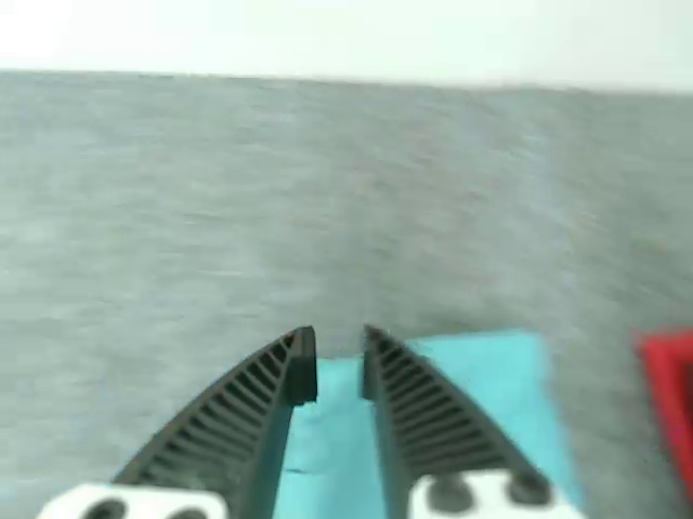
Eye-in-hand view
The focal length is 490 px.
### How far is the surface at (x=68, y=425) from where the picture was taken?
25.5 centimetres

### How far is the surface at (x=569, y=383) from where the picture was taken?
32.0 centimetres

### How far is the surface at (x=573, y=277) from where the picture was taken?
34.7 centimetres

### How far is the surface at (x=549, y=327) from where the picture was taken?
33.1 centimetres

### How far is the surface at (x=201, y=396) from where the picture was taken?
10.1 centimetres

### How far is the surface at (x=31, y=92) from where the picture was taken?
31.1 centimetres

